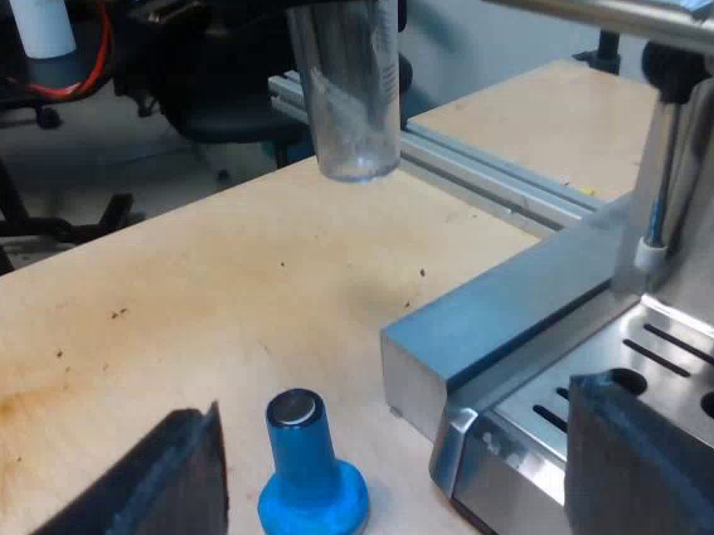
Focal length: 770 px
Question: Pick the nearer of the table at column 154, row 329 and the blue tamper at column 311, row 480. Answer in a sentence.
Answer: The blue tamper is nearer the lens.

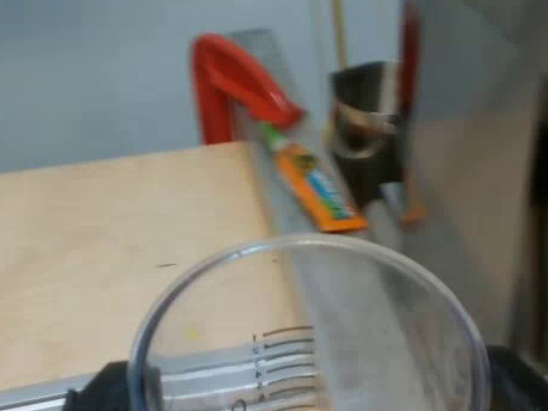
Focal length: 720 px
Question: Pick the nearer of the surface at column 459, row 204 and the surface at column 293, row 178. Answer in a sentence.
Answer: The surface at column 459, row 204 is nearer the lens.

